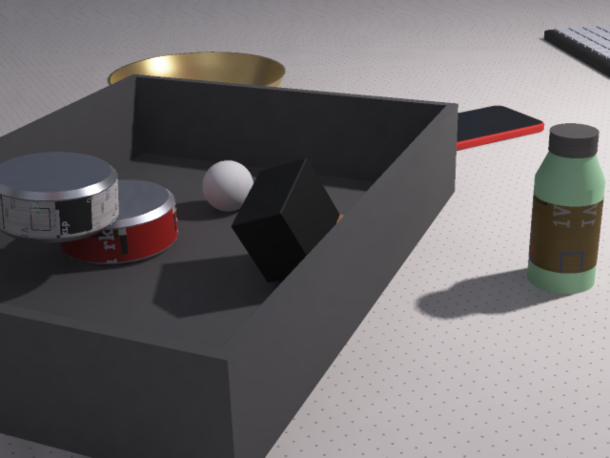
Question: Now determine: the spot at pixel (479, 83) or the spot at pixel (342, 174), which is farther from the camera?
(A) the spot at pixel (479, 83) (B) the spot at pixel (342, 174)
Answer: A

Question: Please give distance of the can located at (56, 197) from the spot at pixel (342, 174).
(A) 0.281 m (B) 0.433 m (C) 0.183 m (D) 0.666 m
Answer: A

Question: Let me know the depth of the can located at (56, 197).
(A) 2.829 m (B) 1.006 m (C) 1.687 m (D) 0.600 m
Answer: D

